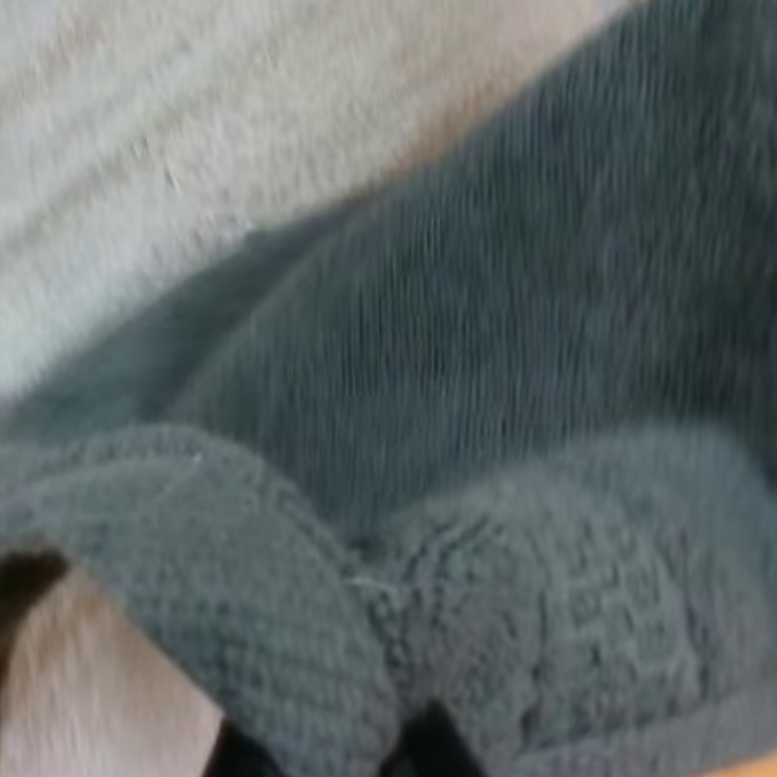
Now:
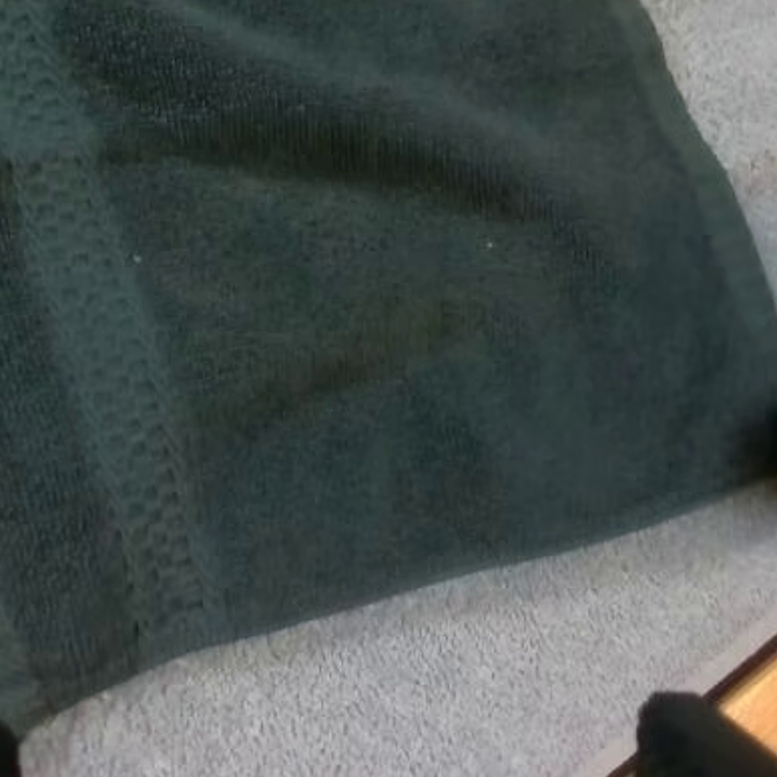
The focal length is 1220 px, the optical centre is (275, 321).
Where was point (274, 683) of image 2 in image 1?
out of view
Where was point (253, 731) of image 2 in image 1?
out of view
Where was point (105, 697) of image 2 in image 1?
out of view
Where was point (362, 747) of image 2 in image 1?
out of view
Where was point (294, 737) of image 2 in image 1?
out of view
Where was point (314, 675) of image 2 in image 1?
out of view
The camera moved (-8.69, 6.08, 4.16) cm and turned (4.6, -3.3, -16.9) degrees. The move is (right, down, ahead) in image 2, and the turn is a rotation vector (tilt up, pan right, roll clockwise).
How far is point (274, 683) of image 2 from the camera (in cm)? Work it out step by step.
Same point in image 1: out of view, so can't triangulate
Depth ≈ 30.8 cm
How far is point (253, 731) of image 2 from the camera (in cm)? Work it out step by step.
Same point in image 1: out of view, so can't triangulate
Depth ≈ 30.3 cm
